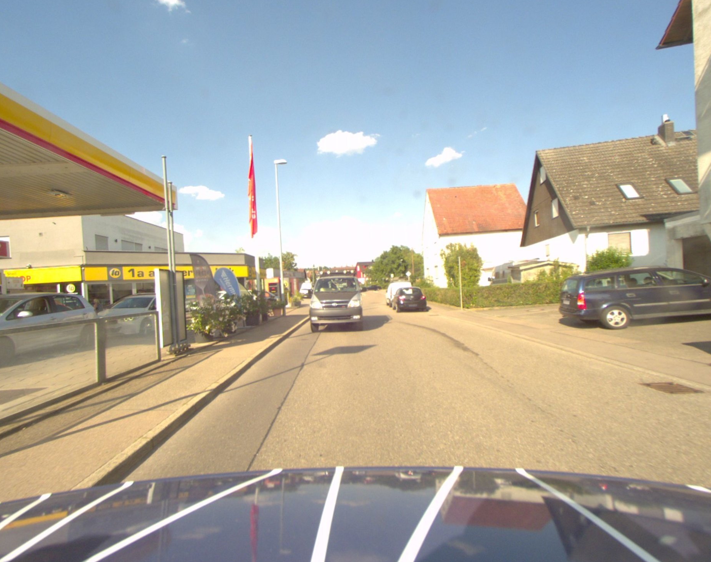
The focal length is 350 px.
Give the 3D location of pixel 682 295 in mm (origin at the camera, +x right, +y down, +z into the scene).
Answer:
(7827, 367, 8819)

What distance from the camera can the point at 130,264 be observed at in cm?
2034

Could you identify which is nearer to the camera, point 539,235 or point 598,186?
point 598,186

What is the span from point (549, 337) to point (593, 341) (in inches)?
43.8

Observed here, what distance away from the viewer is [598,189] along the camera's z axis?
71.1ft

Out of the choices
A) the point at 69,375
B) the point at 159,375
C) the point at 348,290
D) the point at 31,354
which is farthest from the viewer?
the point at 348,290

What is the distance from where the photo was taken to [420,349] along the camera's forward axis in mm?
8715

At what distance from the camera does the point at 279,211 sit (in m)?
18.6

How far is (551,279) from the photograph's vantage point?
19285mm

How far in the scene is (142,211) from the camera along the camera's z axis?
518 inches

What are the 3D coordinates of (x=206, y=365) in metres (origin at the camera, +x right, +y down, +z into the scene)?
(-3.12, 1.77, 7.11)

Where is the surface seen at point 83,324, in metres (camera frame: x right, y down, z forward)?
(-7.55, 1.21, 9.35)

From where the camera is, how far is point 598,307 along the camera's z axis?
9153mm

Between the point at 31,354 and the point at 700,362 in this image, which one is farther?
the point at 700,362

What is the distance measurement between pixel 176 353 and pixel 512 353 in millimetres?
7523

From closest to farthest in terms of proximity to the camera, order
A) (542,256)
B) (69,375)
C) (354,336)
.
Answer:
(69,375), (354,336), (542,256)

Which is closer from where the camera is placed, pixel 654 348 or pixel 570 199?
pixel 654 348

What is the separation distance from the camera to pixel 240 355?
321 inches

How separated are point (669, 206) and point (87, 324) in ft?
87.9

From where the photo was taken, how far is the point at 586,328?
1033 centimetres

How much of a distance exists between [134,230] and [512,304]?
2437cm

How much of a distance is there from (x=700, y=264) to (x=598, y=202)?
954 centimetres

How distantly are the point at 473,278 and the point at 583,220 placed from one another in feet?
21.3
